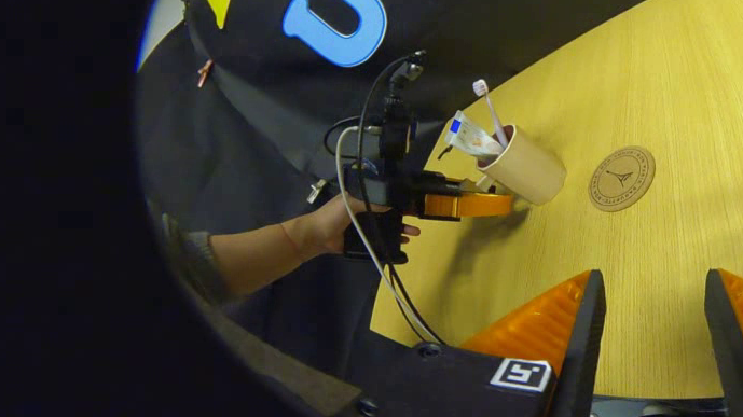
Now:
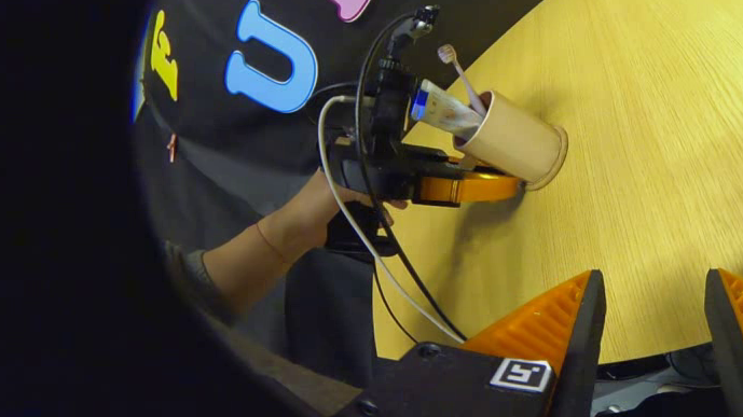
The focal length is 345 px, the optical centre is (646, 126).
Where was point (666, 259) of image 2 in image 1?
out of view
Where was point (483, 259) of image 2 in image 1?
[528, 271]
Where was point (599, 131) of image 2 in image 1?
[693, 166]
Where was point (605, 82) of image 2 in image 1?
[705, 113]
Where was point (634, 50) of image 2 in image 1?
[741, 84]
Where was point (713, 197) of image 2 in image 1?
out of view
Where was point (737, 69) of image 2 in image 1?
out of view
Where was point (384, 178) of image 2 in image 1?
moved
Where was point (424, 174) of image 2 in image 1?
moved
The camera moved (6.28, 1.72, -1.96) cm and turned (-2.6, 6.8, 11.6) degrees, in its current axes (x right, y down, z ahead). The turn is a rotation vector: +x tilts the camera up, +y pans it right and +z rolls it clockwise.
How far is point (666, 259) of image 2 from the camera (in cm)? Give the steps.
Same point in image 1: out of view, so can't triangulate
Depth by eye ≈ 24.1 cm
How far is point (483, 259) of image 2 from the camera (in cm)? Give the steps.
Same point in image 1: (528, 271)
Lens distortion: too large to triangulate
Depth by eye ≈ 36.4 cm
